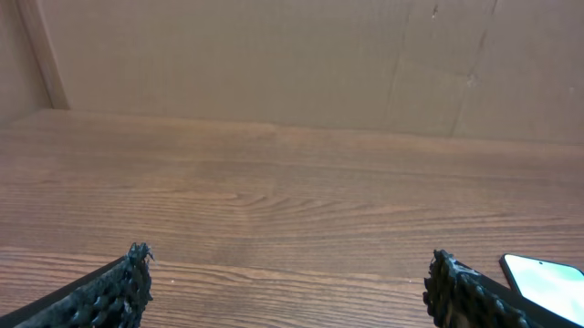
The horizontal and vertical correction to target the phone seen at (548,281) is 25.6 centimeters to the right and 16.3 centimeters down.
From where the picture was taken, the phone seen at (548,281) is about 29.3 centimeters away.
